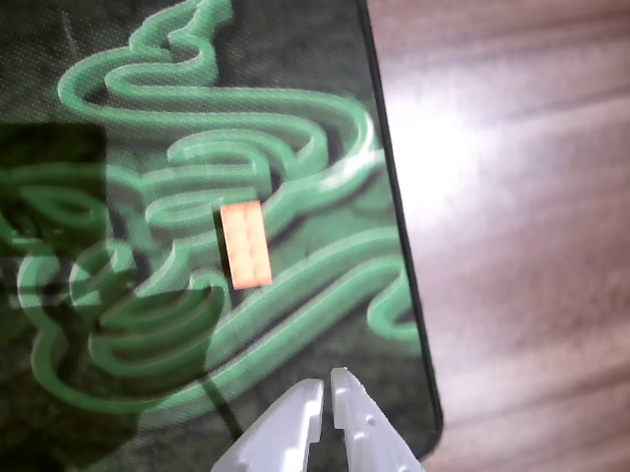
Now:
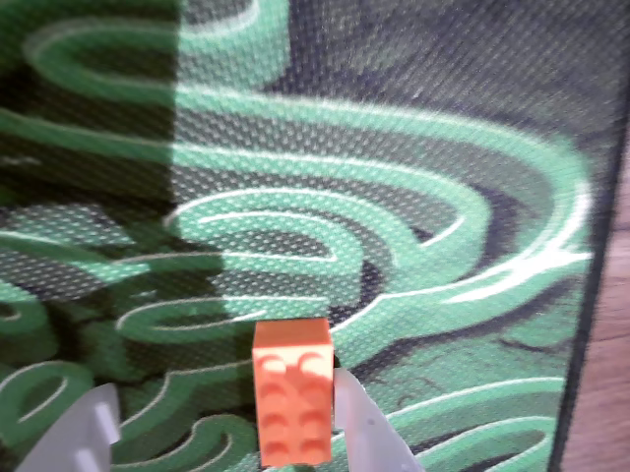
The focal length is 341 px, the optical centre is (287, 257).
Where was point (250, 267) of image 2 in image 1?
[212, 173]
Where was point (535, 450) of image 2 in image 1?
[399, 280]
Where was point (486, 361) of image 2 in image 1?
[349, 222]
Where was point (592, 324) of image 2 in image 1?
[402, 192]
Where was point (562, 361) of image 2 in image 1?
[391, 216]
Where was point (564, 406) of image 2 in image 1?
[403, 246]
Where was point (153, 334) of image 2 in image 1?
[164, 217]
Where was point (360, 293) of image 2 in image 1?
[272, 183]
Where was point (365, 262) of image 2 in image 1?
[270, 165]
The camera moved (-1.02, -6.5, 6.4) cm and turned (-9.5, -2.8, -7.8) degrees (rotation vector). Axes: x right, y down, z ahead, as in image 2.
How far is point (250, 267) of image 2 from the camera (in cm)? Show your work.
In image 1: (212, 173)
Lens distortion: small
Without the rotation = (212, 173) rotated by (9.5, 2.8, 7.8) degrees = (242, 102)
Disparity in y = 102 − 267 = -165 px
Pixels from centre = 102 − 257 = -155 px
Depth = (focal length × move down − pixels from centre × move ahead) ÷ disparity = (341 × (-6.5) − (-155) × 6.4) ÷ (-165) = (-2216.5 − (-992)) ÷ (-165) = -1224.5 ÷ (-165) = 7.4 cm
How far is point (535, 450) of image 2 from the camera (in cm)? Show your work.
In image 1: (399, 280)
Lens distortion: small
Without the rotation = (399, 280) rotated by (9.5, 2.8, 7.8) degrees = (417, 240)
Disparity in y = 240 − 450 = -210 px
Pixels from centre = 240 − 257 = -17 px
Depth = (focal length × move down − pixels from centre × move ahead) ÷ disparity = (341 × (-6.5) − (-17) × 6.4) ÷ (-210) = (-2216.5 − (-108.8)) ÷ (-210) = -2107.7 ÷ (-210) = 10.0 cm
